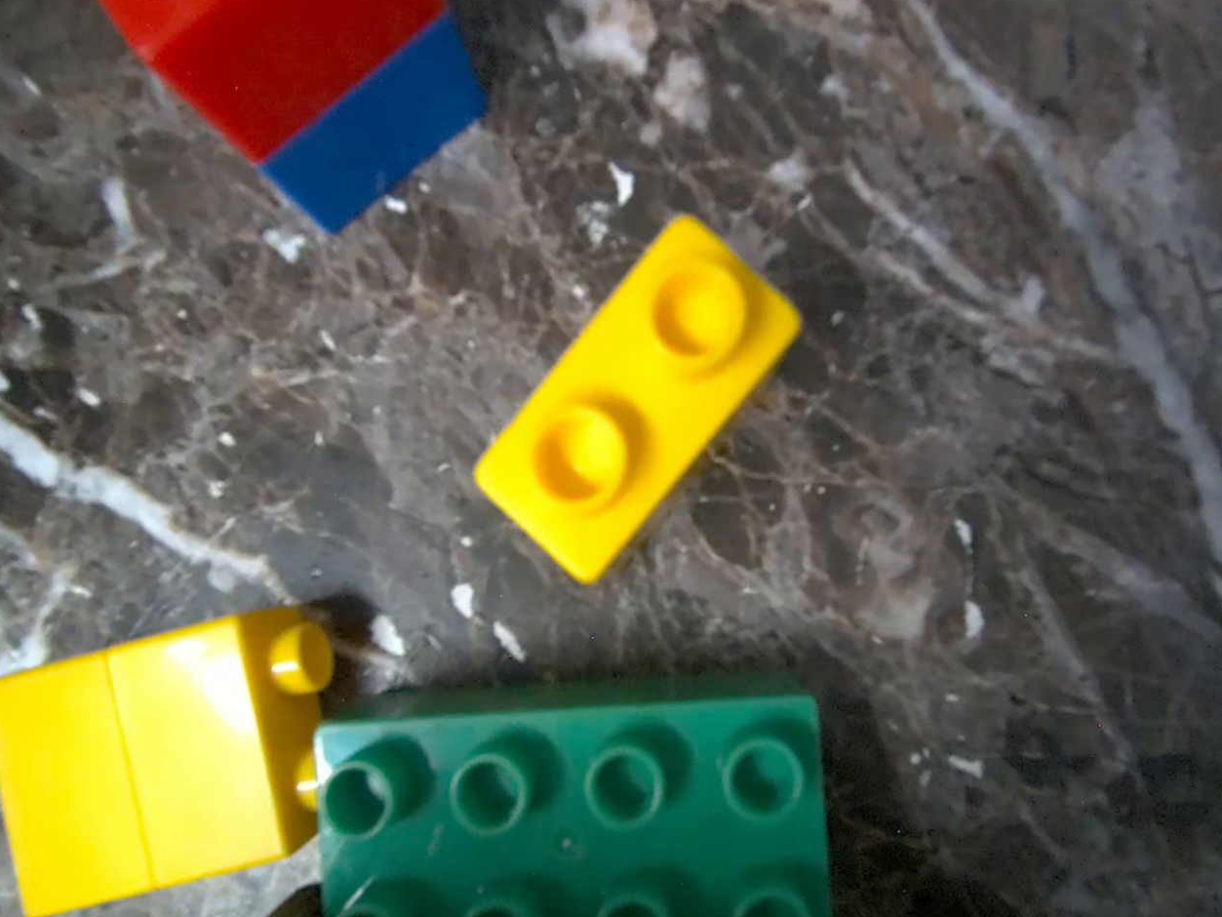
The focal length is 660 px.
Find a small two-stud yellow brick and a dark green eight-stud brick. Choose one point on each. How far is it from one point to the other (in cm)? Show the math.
Small two-stud yellow brick: at (636, 401), depth ≈ 6.3 cm
Dark green eight-stud brick: at (577, 830), depth ≈ 8.1 cm
Offset across the image ≈ 4.6 cm
Depth offset = 8.1 − 6.3 = 1.8 cm
Distance = √(offset across the image² + depth offset²) = √(4.6² + 1.8²) = 4.9 cm
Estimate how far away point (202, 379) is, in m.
0.106
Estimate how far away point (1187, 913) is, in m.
0.096
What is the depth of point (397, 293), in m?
0.104
